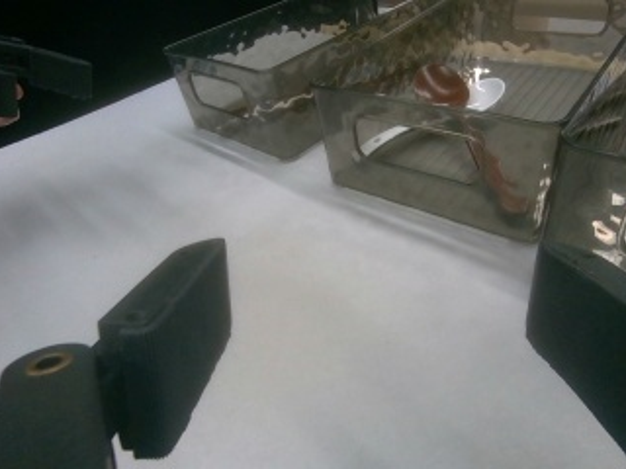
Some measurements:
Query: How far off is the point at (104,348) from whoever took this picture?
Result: ~6.8 cm
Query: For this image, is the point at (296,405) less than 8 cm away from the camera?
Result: no
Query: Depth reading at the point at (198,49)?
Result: ~41.4 cm
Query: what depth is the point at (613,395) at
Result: ~6.4 cm
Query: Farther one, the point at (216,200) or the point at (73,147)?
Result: the point at (73,147)
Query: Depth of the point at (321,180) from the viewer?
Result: ~32.4 cm
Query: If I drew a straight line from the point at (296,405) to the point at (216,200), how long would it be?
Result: ~18.4 cm
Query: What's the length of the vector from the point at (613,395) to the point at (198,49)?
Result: ~43.4 cm
